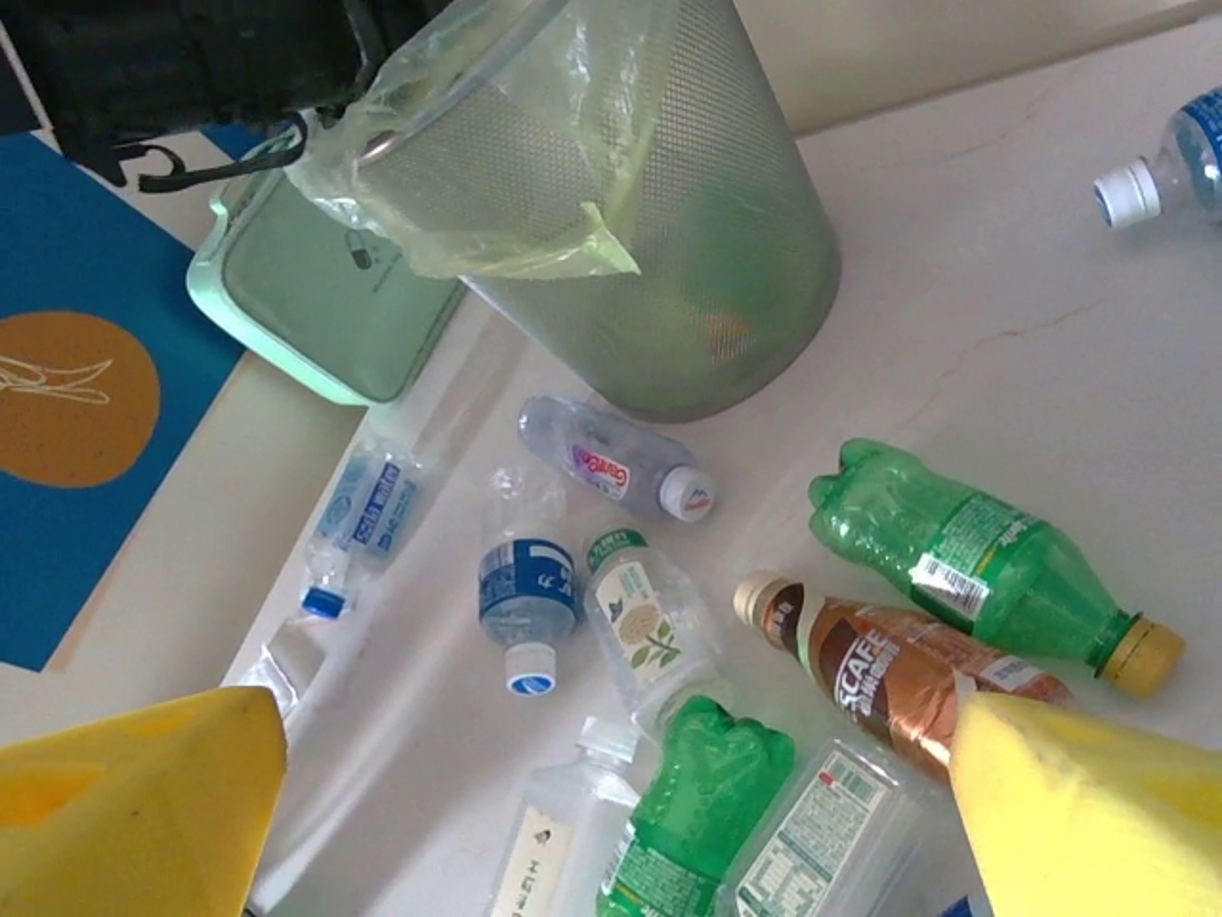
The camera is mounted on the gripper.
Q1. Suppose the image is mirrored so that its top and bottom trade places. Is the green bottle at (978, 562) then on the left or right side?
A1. Right

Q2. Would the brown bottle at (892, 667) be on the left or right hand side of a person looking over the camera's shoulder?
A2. Right

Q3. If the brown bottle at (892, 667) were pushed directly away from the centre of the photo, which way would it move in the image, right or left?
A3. Right

